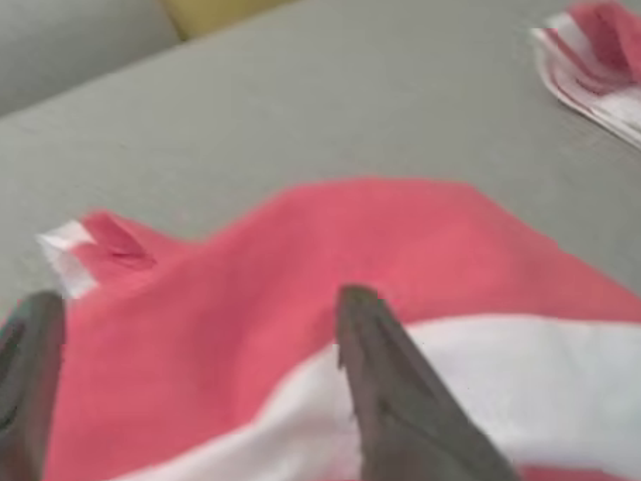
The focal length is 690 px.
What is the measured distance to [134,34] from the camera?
0.570 metres

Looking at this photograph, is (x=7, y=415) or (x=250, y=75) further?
(x=250, y=75)

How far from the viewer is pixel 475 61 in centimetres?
39.9

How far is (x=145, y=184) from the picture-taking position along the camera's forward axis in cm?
29.8

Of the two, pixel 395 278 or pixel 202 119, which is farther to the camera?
pixel 202 119

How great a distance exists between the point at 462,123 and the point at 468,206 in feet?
0.539

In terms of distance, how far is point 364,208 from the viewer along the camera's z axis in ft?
0.624

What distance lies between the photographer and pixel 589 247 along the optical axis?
0.946 feet

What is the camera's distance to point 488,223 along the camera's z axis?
191 millimetres

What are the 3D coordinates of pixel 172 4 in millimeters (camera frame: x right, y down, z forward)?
(-139, -224, 641)

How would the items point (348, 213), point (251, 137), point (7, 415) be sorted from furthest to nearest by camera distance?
point (251, 137) → point (348, 213) → point (7, 415)

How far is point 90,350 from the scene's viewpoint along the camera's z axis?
16.3cm

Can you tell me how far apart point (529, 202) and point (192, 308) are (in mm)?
181

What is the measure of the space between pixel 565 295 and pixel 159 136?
0.214 metres

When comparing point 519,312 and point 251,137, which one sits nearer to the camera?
point 519,312

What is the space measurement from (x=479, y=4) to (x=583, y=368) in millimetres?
359

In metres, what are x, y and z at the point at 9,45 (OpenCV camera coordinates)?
(-0.231, -0.147, 0.486)

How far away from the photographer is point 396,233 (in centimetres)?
18.8

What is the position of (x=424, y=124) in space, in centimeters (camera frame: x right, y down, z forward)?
(4.8, -5.5, 34.4)

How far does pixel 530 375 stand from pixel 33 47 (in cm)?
46.4

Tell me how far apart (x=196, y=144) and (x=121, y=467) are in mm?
197

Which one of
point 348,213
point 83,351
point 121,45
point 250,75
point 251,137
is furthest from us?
point 121,45

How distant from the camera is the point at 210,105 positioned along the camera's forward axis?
0.354 m
